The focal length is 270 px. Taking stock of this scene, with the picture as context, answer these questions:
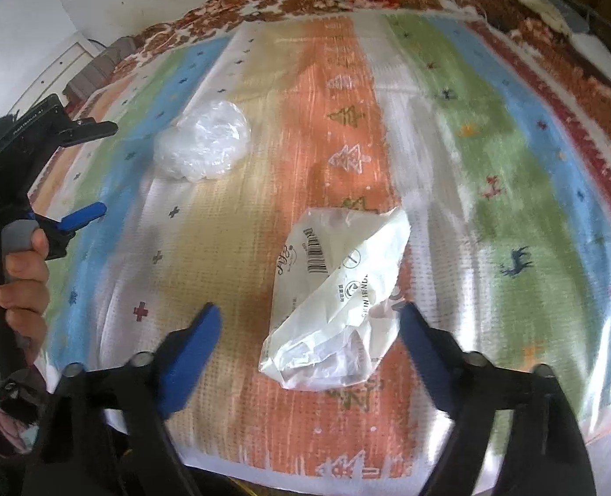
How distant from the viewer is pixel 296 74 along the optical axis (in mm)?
343

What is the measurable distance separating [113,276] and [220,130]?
199 mm

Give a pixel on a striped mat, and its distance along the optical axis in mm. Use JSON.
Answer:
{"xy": [443, 144], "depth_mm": 246}

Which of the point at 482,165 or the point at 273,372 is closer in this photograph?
the point at 273,372

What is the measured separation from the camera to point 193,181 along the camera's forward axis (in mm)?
291

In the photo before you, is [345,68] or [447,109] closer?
[447,109]

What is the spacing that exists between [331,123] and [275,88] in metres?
0.121

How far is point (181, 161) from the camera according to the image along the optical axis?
242 millimetres

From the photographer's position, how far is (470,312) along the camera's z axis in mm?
172

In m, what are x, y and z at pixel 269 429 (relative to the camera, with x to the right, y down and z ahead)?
(-0.026, 0.130, 0.160)

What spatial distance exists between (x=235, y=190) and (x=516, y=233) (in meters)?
0.280

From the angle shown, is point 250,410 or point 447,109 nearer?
point 250,410

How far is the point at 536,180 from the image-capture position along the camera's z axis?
20.3 cm

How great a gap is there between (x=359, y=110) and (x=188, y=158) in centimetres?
20.2

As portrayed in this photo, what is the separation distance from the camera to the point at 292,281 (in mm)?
187

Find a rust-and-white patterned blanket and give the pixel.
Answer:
[575, 74]

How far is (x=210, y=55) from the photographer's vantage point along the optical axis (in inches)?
18.93

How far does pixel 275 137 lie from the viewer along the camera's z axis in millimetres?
290

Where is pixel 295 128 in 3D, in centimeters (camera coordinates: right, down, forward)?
(-1.2, -13.7, 29.0)
